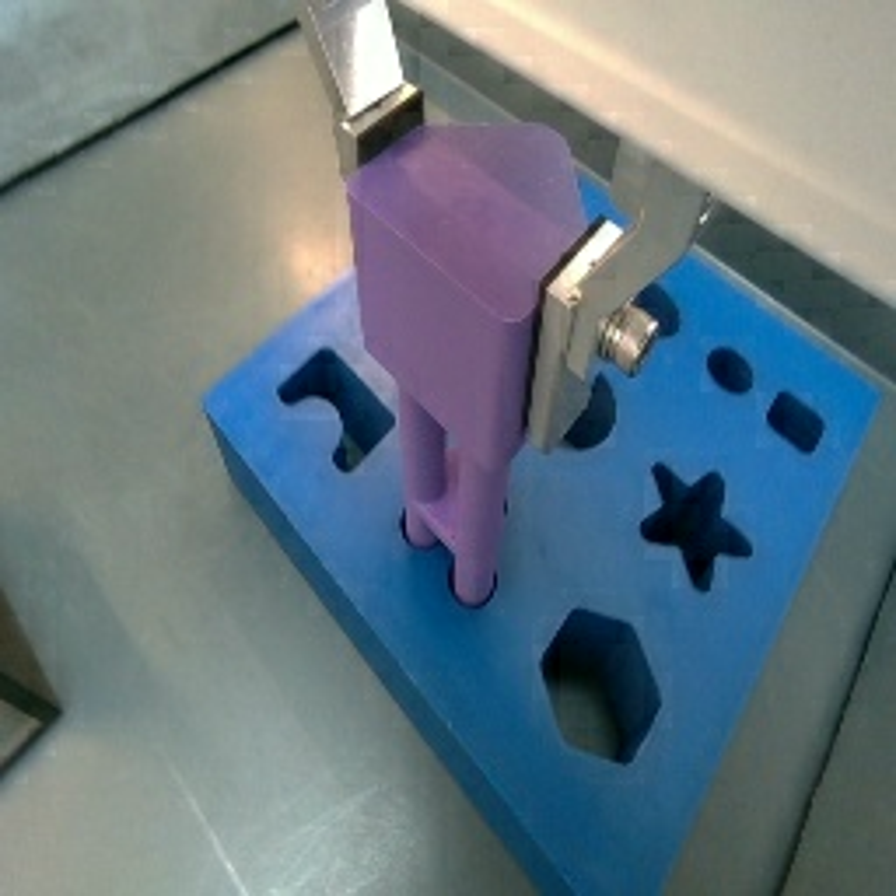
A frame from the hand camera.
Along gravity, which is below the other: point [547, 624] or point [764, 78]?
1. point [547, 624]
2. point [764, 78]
1

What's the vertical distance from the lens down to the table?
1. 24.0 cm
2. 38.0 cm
1

